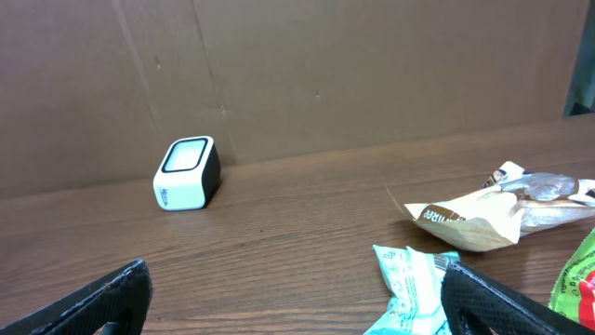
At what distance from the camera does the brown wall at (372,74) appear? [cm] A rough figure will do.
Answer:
57 centimetres
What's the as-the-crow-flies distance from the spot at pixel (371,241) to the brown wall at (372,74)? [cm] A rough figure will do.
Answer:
33 centimetres
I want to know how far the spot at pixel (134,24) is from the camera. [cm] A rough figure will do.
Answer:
55 centimetres
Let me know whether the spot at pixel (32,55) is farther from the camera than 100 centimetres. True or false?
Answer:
false
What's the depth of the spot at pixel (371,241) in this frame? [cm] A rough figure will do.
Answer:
37 centimetres
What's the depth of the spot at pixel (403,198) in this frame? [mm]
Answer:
433 millimetres
